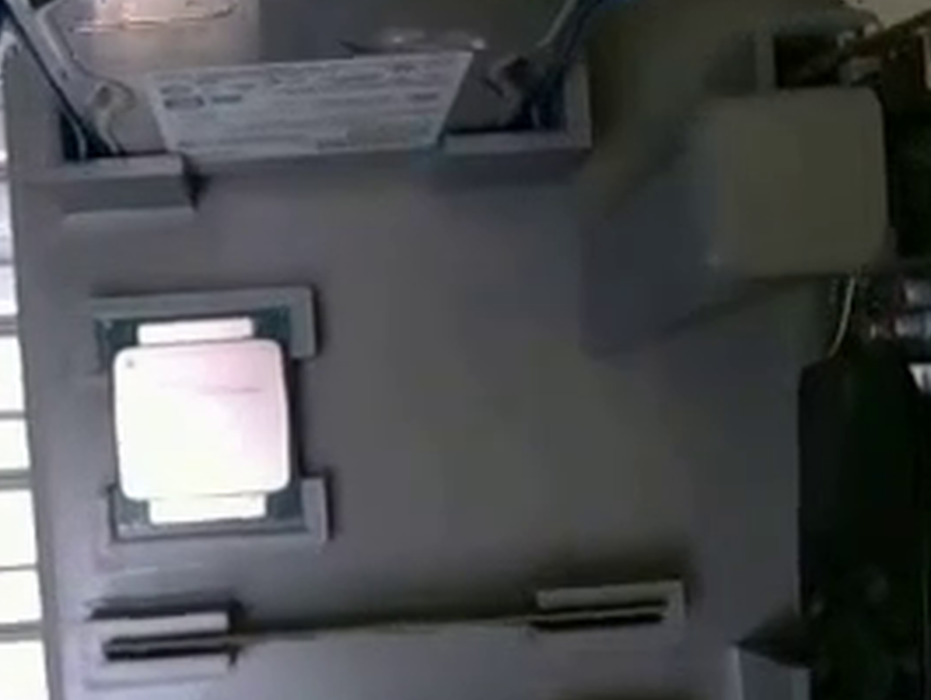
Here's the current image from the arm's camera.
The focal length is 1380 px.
**Question:** I need the width of the square silver processor chip near (201, 411).
(A) 69 mm
(B) 42 mm
(C) 113 mm
(D) 186 mm
**Answer:** B

**Question:** distance from camera to the square silver processor chip near (201, 411)?
(A) 337 mm
(B) 583 mm
**Answer:** A

